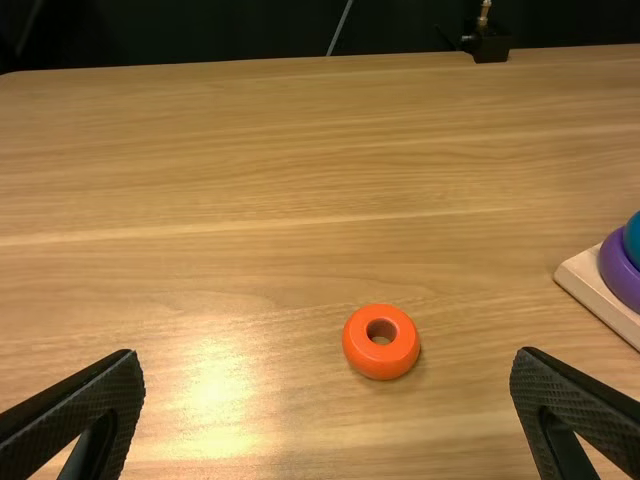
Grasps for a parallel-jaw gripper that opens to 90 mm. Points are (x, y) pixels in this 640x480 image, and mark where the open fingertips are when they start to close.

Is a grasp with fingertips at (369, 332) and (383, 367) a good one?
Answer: No

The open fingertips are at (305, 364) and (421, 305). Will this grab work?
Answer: Yes

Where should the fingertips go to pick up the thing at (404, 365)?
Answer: [[323, 338], [437, 361]]

